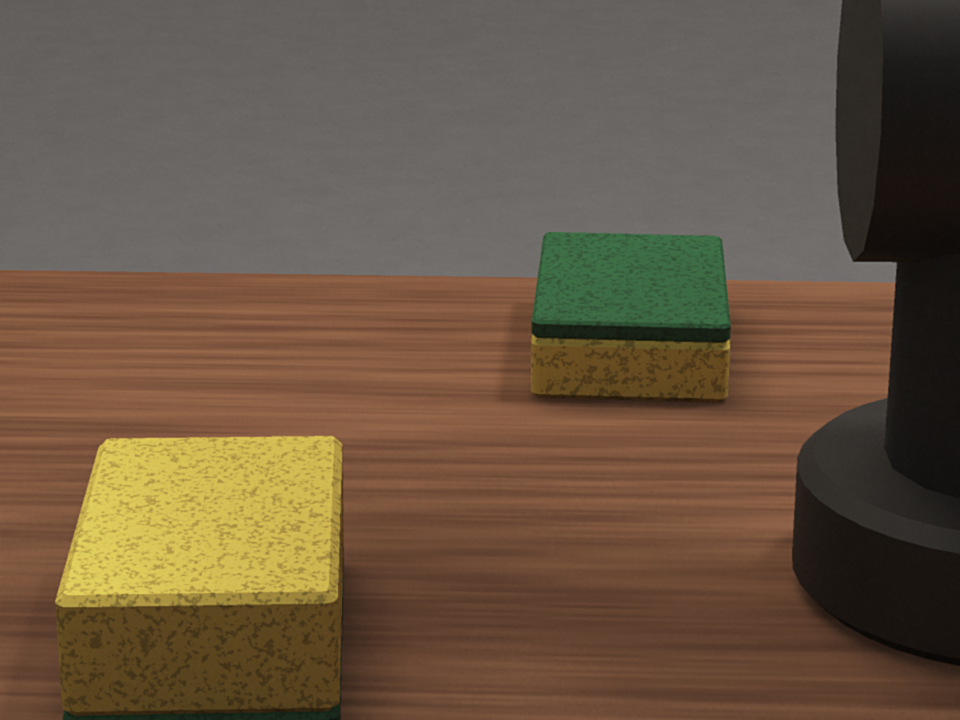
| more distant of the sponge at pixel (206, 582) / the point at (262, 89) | The point at (262, 89). |
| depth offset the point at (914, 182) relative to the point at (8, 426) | -175 mm. |
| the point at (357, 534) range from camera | 643 mm. |
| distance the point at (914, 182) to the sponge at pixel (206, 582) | 183 mm. |
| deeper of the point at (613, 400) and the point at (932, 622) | The point at (613, 400). |
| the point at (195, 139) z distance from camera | 3663 mm. |
